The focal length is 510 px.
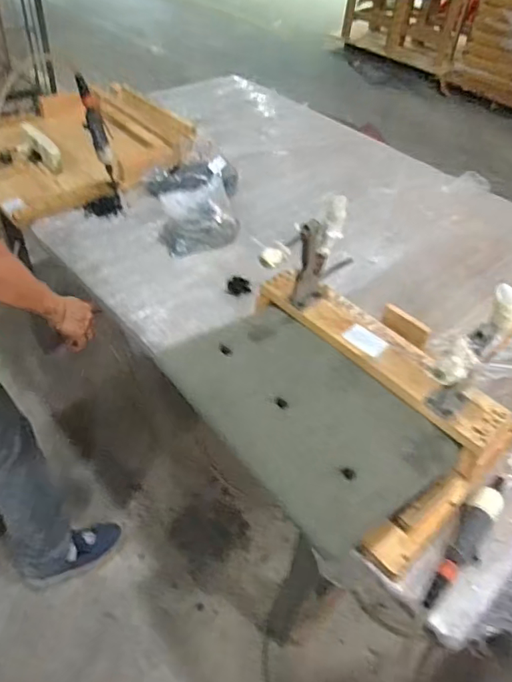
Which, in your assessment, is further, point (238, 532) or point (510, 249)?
point (238, 532)

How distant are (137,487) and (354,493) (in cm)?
92.4

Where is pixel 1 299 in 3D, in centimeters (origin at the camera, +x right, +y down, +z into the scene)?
(-43.4, -7.2, 86.7)

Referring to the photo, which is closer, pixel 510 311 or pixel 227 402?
pixel 510 311

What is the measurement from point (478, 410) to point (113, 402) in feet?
3.545

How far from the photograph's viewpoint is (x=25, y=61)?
2.270 m

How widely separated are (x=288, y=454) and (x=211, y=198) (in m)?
0.725

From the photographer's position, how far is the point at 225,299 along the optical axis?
116.0 centimetres

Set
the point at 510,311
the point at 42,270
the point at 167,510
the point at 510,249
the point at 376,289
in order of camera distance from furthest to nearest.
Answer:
the point at 42,270
the point at 167,510
the point at 510,249
the point at 376,289
the point at 510,311

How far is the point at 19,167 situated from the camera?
4.713 feet

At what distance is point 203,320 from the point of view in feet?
3.634

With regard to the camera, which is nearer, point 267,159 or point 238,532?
point 238,532

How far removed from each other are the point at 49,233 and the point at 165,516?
820mm

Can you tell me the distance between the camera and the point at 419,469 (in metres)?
0.802

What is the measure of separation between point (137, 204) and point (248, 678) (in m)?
1.260

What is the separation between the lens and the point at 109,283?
1.145 m

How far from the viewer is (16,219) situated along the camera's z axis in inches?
49.92

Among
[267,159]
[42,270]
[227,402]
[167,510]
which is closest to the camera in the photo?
[227,402]

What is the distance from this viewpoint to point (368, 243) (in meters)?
1.360

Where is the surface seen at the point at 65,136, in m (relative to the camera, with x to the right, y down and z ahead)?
(-0.610, -0.656, 1.604)

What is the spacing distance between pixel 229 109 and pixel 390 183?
917 millimetres

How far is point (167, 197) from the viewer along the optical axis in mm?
1234

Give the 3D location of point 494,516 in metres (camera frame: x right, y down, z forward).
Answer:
(0.371, 0.271, 0.822)
